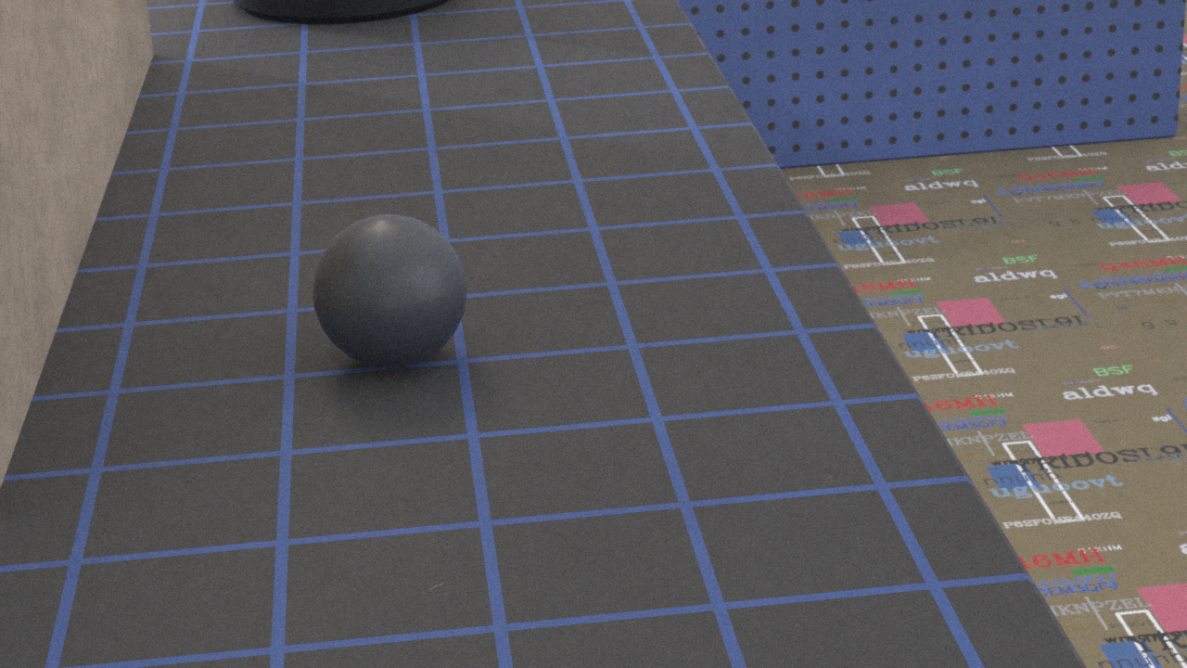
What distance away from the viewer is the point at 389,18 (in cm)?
87.9

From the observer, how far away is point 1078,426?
1.909 m

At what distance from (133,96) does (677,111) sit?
0.202 metres

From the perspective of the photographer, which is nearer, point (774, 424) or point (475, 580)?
point (475, 580)

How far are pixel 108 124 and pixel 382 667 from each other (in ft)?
1.132

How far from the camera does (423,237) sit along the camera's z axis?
0.536 m

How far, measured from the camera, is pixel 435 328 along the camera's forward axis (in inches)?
21.09

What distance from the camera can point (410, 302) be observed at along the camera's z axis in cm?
52.9

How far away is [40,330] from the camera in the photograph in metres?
0.562

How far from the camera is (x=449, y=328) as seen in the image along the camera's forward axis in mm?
540

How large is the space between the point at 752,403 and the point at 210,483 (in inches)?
5.25

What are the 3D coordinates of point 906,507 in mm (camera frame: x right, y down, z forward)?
(70, 38, 469)

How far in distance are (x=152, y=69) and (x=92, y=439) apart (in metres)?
0.336

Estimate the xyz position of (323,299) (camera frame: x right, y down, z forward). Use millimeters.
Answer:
(-69, -9, 535)

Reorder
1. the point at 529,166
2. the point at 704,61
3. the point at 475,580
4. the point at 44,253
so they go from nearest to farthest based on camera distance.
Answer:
the point at 475,580
the point at 44,253
the point at 529,166
the point at 704,61

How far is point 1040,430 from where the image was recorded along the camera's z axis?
6.246 feet

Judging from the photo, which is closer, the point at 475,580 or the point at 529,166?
the point at 475,580

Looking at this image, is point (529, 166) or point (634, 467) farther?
point (529, 166)

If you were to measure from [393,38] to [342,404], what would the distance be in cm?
34.8

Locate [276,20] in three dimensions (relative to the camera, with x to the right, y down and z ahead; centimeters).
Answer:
(-13.3, -13.1, 88.3)

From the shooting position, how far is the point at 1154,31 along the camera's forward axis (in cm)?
257.7

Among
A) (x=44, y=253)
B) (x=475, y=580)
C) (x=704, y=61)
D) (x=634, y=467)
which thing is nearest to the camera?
(x=475, y=580)
